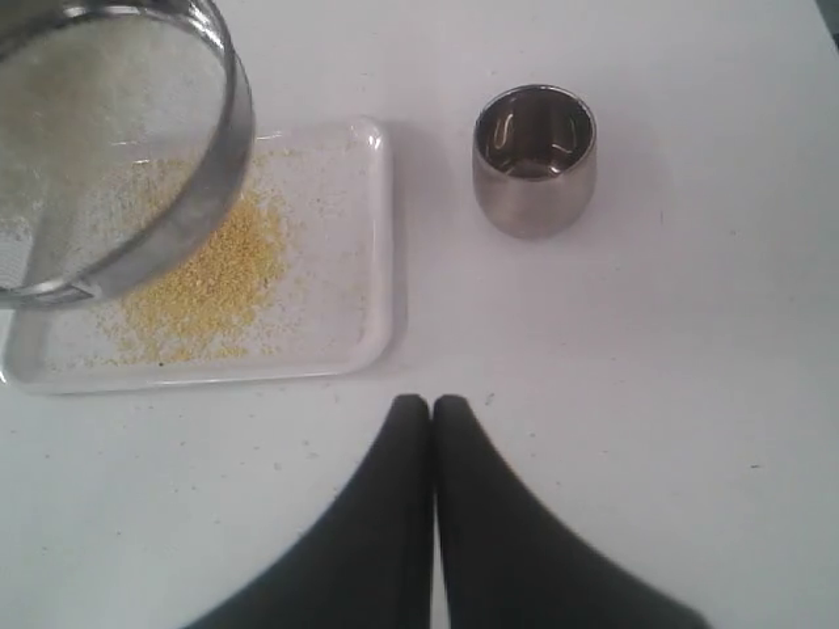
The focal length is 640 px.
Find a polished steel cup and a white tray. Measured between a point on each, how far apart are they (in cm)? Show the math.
Polished steel cup: pixel (534, 147), depth ≈ 42.1 cm
White tray: pixel (331, 311), depth ≈ 42.7 cm
Difference in the image plane ≈ 17.1 cm
Depth difference = 42.7 - 42.1 = 0.6 cm
Straight-line distance = √(difference in the image plane² + depth difference²) = √(17.1² + 0.6²) = 17.1 cm
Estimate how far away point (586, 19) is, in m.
0.508
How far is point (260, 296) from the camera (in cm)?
43.9
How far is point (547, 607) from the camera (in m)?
0.062
